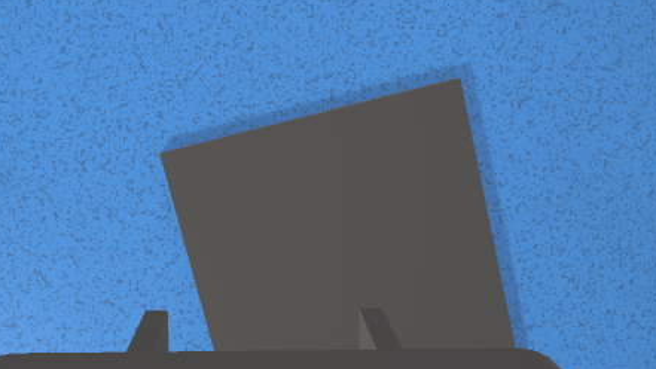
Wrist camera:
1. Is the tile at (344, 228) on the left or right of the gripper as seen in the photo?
Right
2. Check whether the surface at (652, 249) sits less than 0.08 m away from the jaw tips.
No
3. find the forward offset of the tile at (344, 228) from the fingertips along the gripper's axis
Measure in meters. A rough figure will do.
0.04 m
